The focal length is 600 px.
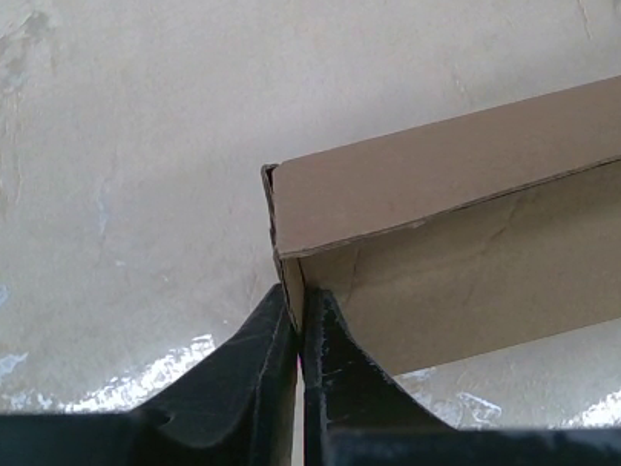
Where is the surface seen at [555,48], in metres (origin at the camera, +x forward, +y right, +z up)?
(0.348, 0.148, 0.111)

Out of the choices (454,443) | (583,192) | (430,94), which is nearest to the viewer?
(454,443)

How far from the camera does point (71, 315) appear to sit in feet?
1.112

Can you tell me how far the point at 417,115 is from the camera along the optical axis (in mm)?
346

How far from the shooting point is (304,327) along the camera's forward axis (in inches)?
4.64

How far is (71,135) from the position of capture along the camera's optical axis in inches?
13.94

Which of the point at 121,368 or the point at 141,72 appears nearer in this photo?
the point at 121,368

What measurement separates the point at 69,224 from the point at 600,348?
305 mm

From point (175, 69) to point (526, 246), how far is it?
26.6 centimetres

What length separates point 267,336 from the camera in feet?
0.358

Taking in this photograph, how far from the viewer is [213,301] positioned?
0.336m

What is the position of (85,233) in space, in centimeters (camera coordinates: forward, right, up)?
(34.5, -12.8, 0.0)

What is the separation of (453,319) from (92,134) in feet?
0.888

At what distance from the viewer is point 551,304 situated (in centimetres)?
15.6

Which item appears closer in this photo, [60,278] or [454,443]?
[454,443]

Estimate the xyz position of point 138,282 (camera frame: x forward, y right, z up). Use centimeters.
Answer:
(34.0, -9.6, -2.7)

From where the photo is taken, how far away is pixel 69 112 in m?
0.356

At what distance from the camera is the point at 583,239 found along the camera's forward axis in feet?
0.501

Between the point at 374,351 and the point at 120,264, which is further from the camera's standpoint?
the point at 120,264

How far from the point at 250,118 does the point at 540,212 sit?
0.229 m

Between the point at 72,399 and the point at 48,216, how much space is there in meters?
0.103

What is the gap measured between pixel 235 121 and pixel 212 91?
0.024m

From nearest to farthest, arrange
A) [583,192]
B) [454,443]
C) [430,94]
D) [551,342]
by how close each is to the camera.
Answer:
[454,443]
[583,192]
[551,342]
[430,94]
